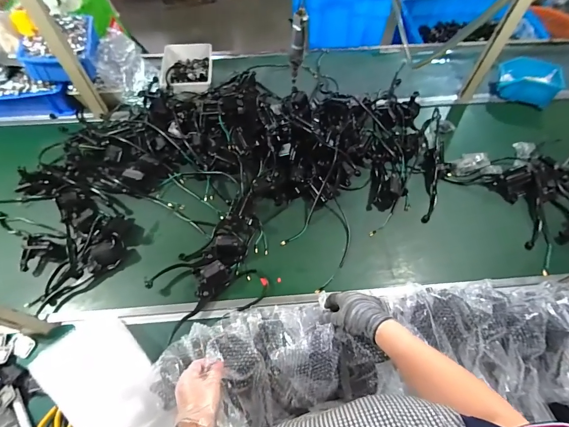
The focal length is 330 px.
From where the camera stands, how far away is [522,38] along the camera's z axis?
55.22 inches

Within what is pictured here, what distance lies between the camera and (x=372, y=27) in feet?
4.536

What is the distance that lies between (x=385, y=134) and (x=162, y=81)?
0.712m

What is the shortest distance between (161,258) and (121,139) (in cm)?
38.6

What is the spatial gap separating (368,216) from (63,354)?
0.754 meters

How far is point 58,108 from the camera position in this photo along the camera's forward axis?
3.403 ft

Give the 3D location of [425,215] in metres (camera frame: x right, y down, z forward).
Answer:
(0.378, 0.007, 0.889)

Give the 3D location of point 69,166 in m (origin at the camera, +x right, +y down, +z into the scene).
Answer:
(-0.574, -0.125, 0.888)

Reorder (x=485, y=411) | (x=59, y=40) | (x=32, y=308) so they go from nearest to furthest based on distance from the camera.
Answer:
(x=485, y=411), (x=32, y=308), (x=59, y=40)

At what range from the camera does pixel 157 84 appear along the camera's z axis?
1037 millimetres

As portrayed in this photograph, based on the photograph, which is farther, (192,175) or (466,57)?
(466,57)

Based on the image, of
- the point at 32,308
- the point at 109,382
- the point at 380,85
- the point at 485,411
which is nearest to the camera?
the point at 485,411

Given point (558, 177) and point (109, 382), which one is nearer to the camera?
point (109, 382)

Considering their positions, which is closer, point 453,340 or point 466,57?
point 453,340

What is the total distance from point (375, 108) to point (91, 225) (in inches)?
34.88

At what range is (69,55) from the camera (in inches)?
34.72

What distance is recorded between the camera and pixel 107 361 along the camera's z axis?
0.643m

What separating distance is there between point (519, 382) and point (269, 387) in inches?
18.96

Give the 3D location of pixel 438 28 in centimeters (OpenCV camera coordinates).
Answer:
(73.7, -88.3, 161.3)

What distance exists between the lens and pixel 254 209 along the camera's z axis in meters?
0.906

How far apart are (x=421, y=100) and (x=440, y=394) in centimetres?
97.1

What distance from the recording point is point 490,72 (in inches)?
45.61

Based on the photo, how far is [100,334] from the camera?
0.683 meters
